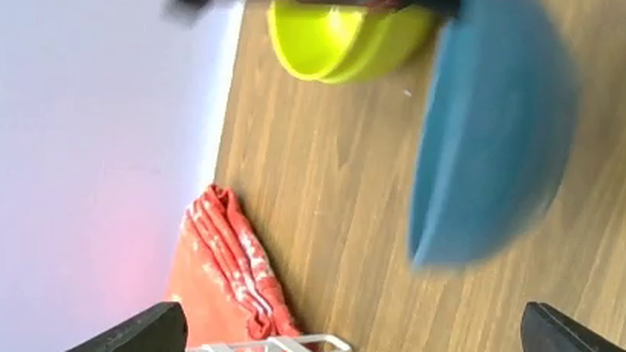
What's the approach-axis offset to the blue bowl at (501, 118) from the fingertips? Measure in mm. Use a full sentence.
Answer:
For the fingertips to be even with the blue bowl at (501, 118), the arm must advance 68 millimetres.
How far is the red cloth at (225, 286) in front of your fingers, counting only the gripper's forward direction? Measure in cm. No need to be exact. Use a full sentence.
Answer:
The approach depth from the fingertips to the red cloth at (225, 286) is about 23 centimetres.
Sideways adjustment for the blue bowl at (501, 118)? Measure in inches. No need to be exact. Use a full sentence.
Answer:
To line the gripper up with the blue bowl at (501, 118), it needs to move 2 inches right.
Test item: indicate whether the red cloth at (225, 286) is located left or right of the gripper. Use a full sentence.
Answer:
To center on the red cloth at (225, 286), the arm must translate left.
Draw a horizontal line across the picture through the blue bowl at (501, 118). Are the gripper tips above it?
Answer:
No.
